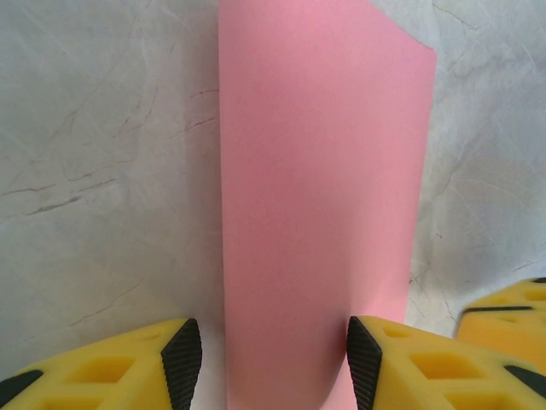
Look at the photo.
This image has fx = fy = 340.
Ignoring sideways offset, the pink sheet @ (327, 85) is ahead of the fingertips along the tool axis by 2.9 cm.
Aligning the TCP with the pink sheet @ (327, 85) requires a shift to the right.
